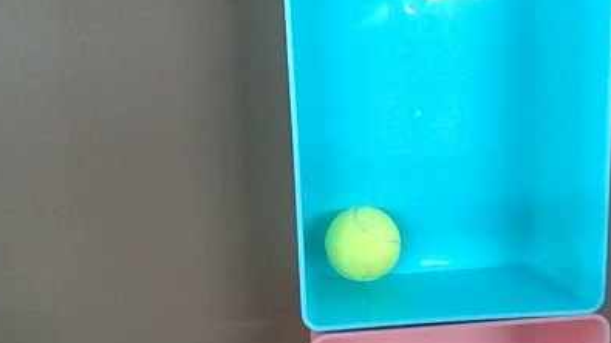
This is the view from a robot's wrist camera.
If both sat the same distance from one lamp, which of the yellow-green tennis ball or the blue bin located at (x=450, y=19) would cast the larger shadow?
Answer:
the blue bin
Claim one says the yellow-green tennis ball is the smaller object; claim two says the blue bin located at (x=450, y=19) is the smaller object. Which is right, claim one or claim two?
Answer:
claim one
